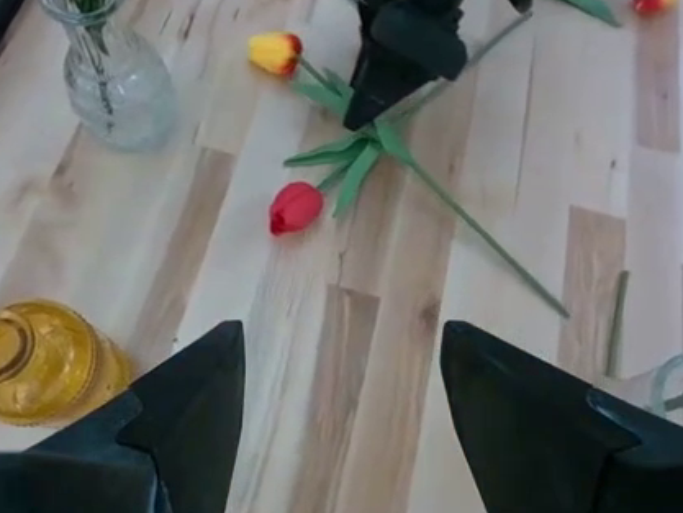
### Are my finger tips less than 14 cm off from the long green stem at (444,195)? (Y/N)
N.

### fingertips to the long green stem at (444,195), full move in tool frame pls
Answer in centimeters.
Right by 10.6 cm, down by 4.3 cm, forward by 31.3 cm.

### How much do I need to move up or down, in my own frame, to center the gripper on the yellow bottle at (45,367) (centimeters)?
Down by 8.2 cm.

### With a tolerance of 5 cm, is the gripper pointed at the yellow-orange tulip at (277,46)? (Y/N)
N.

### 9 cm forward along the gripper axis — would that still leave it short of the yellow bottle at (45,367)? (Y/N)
Y.

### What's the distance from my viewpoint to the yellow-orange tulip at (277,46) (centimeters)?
43.7 cm.

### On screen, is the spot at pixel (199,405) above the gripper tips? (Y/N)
N.

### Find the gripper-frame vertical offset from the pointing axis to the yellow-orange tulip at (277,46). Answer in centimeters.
Up by 6.8 cm.

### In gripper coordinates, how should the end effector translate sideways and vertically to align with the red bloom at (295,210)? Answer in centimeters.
Left by 1.1 cm, down by 4.1 cm.

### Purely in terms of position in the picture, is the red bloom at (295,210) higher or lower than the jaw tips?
Higher.

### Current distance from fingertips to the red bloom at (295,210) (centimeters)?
26.5 cm.

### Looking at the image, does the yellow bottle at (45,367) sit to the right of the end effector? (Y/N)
N.

